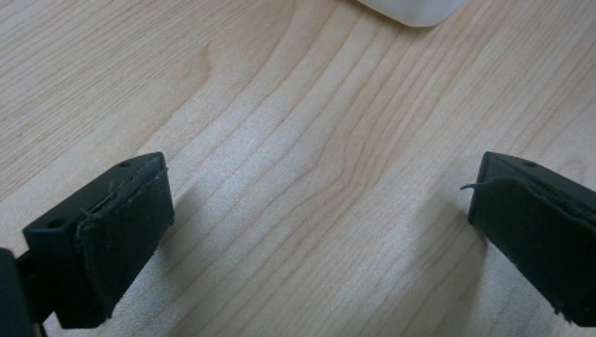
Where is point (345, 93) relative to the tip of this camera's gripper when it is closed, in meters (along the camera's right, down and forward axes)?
(0.008, -0.036, 0.007)

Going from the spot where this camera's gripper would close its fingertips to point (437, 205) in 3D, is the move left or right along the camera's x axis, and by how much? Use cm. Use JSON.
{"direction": "right", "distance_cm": 4.0}

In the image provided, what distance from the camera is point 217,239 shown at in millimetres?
104

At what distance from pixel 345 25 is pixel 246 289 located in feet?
0.360

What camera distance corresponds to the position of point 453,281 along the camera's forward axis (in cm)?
10.1

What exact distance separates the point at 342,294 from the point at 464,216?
0.051 meters

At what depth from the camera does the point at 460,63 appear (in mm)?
123

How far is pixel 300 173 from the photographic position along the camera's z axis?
11.1 centimetres

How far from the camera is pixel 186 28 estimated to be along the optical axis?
127mm

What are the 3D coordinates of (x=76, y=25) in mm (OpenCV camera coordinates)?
(-92, -60, 127)

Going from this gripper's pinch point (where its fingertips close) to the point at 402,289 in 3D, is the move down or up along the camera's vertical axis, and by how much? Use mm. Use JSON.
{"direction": "down", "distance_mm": 34}

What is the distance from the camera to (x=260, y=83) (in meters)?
0.120

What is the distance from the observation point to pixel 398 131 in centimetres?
11.6

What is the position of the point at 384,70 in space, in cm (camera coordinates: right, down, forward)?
(3.5, -3.9, 12.2)

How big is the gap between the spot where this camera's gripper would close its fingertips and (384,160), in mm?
24

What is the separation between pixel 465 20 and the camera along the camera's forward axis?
129 millimetres

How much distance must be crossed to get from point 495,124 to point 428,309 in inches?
2.91

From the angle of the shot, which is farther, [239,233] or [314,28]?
[314,28]

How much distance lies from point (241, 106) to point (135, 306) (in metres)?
0.078

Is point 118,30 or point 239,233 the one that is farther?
point 118,30

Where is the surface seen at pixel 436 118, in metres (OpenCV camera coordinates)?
(0.054, -0.019, 0.117)

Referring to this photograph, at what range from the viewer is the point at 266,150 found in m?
0.113

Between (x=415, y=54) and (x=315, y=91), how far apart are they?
4.5 cm
